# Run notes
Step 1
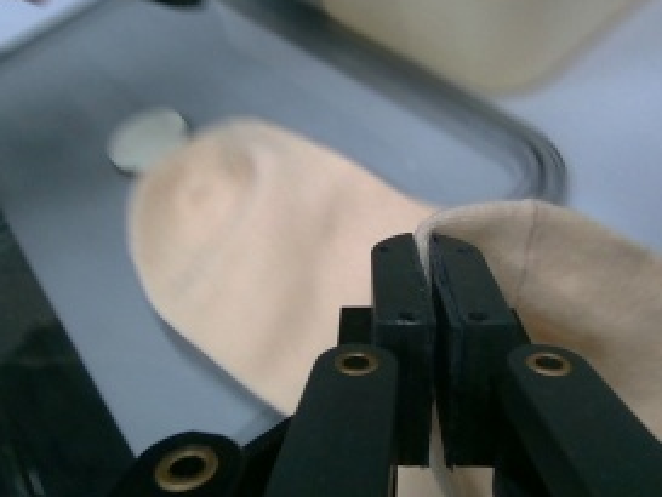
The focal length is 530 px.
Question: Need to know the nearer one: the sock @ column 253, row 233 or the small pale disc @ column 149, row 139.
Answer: sock

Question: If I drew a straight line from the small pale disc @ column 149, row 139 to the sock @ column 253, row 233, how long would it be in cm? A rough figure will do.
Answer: 9

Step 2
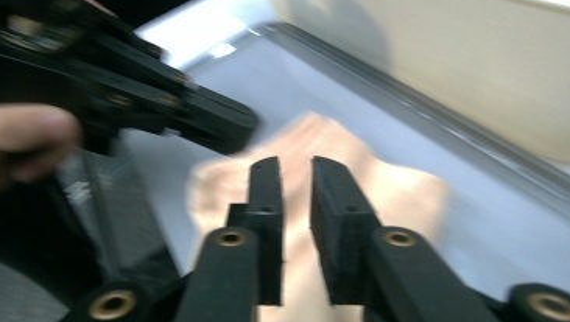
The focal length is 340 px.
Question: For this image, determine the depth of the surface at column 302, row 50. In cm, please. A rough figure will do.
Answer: 28

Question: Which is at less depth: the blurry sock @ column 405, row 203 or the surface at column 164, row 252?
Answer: blurry sock @ column 405, row 203

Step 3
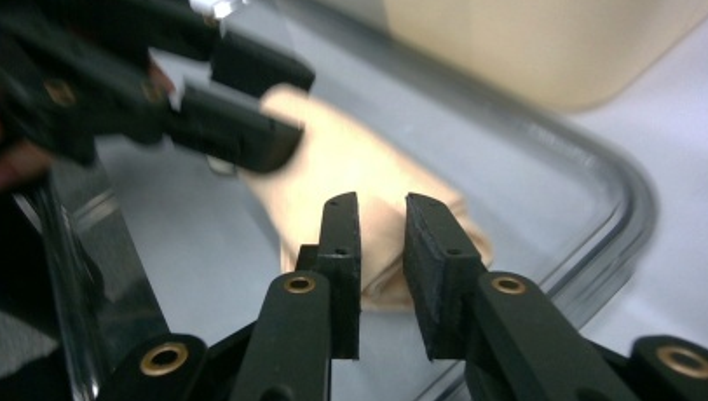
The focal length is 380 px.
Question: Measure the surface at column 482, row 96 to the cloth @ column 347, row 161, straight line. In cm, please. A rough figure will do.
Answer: 9

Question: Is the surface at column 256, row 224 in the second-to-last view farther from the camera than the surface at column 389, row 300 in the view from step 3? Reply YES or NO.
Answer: NO

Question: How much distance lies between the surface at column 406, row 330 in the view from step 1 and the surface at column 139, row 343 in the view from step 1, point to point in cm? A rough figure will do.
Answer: 13

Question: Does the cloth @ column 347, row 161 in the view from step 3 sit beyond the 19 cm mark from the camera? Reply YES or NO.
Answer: NO

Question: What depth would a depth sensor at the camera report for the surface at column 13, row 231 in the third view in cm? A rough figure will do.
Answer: 31

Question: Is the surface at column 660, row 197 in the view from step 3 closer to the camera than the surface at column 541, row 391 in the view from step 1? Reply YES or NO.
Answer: NO

